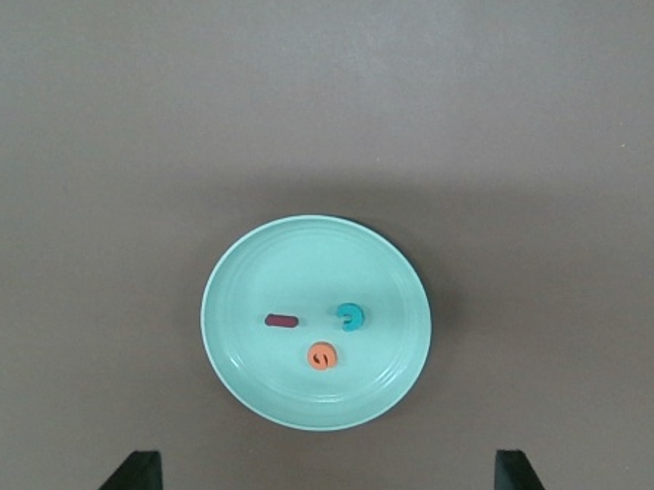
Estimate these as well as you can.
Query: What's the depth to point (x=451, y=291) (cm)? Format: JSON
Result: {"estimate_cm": 49.2}
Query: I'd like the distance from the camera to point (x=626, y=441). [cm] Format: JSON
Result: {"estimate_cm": 50.8}
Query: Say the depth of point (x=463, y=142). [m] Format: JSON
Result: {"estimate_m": 0.461}
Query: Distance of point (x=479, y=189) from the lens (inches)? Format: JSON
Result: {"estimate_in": 18.4}
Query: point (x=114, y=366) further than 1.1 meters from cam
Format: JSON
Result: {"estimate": false}
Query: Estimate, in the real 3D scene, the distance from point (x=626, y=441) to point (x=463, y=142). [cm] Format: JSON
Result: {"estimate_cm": 32.0}
